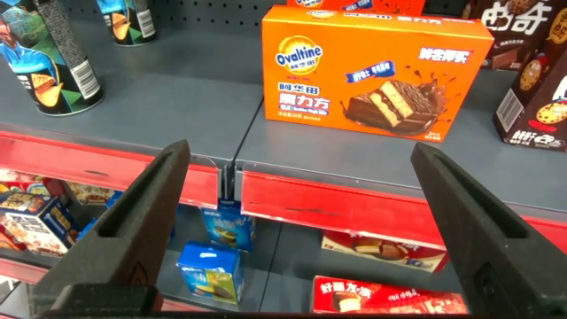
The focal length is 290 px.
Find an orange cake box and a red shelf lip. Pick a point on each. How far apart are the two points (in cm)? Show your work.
Orange cake box: at (370, 72), depth ≈ 23.1 cm
Red shelf lip: at (314, 204), depth ≈ 24.1 cm
Gap across the image ≈ 11.5 cm
Depth gap = 24.1 - 23.1 = 1.0 cm
Distance = √(gap across the image² + depth gap²) = √(11.5² + 1.0²) = 11.5 cm
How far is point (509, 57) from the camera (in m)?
0.364
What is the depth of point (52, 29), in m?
0.269
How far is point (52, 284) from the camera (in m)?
0.060
